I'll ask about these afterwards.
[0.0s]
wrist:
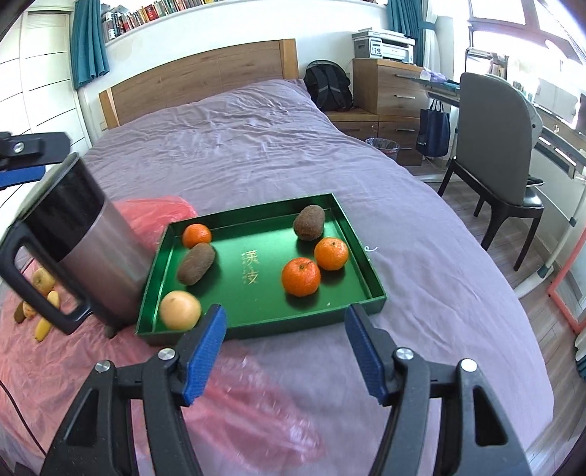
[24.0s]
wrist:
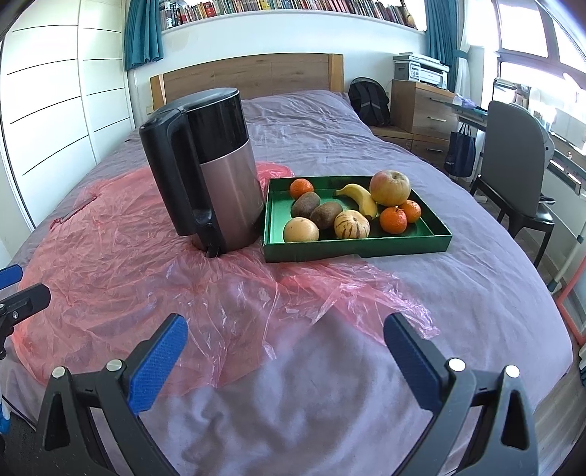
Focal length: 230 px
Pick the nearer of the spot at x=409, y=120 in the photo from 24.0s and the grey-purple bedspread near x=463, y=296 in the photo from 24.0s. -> grey-purple bedspread near x=463, y=296 in the photo from 24.0s
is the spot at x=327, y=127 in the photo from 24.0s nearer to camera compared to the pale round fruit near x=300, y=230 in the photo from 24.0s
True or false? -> false
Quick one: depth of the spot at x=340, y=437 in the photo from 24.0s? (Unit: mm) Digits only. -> 142
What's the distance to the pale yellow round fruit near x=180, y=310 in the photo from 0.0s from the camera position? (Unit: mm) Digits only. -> 240
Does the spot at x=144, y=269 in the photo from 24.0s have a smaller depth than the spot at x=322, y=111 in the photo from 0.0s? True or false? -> true
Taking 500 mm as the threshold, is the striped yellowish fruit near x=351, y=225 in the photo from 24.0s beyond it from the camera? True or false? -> false
